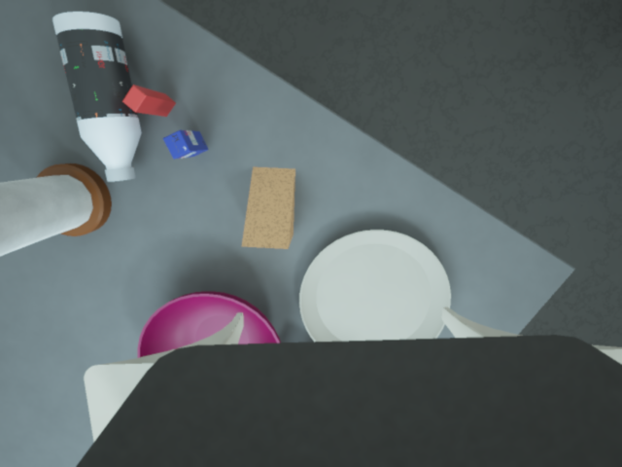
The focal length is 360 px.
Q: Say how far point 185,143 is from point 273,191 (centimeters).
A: 11 cm
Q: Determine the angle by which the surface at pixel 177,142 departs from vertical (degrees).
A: 90°
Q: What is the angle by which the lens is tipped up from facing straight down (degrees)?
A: 15°
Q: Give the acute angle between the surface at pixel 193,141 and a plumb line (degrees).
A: 0°
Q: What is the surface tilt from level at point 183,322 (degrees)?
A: 31°
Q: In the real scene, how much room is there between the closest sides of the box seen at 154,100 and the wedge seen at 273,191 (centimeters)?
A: 12 cm
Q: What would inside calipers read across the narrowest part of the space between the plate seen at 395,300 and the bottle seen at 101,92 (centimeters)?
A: 23 cm
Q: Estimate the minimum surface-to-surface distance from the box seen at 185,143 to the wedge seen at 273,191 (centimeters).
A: 6 cm
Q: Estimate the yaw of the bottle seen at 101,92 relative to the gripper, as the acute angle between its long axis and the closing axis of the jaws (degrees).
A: 86°
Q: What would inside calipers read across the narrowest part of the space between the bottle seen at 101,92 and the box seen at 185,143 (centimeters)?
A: 4 cm
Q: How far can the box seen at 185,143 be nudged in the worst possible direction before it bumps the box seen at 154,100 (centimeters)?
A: 3 cm
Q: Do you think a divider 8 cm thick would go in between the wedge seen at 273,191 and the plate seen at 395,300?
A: no
